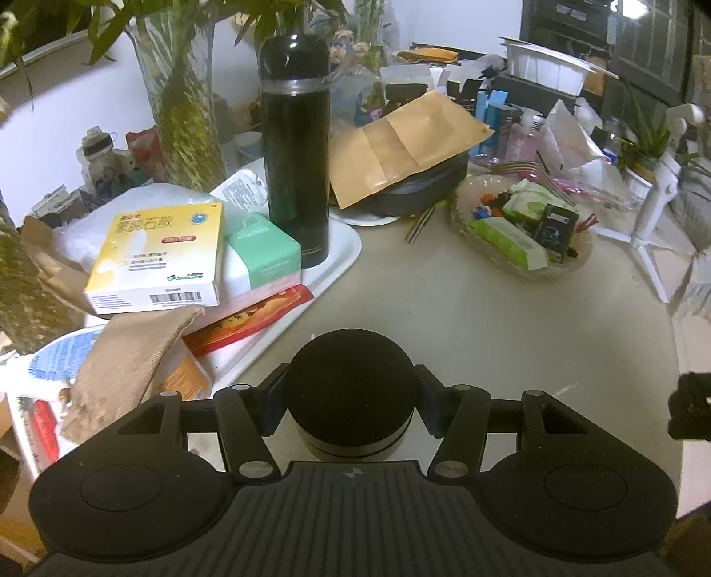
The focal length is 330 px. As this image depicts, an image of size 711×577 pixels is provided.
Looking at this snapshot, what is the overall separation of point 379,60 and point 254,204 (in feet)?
1.628

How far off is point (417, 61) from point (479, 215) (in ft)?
1.628

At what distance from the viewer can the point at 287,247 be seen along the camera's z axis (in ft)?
0.977

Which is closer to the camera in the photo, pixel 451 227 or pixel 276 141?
pixel 276 141

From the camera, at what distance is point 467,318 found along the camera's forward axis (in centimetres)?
31.8

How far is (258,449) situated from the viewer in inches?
2.59

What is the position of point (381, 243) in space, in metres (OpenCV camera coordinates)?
(0.036, -0.065, 0.404)

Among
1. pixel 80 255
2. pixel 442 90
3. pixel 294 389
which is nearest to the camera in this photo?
pixel 294 389

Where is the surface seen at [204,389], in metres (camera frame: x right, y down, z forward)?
(-0.110, 0.070, 0.220)

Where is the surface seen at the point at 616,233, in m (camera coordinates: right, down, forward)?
(0.448, -0.107, 0.423)

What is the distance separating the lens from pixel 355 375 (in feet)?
0.427

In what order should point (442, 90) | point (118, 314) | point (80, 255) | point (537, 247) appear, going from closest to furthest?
point (118, 314) → point (80, 255) → point (537, 247) → point (442, 90)

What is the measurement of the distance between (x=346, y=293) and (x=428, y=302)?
8.4 cm

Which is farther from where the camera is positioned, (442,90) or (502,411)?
(442,90)

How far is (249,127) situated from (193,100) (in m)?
0.549

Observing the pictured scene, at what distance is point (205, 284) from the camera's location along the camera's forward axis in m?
0.217

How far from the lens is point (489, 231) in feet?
1.224

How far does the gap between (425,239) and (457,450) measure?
1.226 ft

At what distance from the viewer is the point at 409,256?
387mm

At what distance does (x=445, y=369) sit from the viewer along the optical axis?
10.80 inches

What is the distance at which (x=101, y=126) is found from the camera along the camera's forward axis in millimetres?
498

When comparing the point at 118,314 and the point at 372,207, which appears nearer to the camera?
the point at 118,314

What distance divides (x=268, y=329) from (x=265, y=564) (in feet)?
0.837
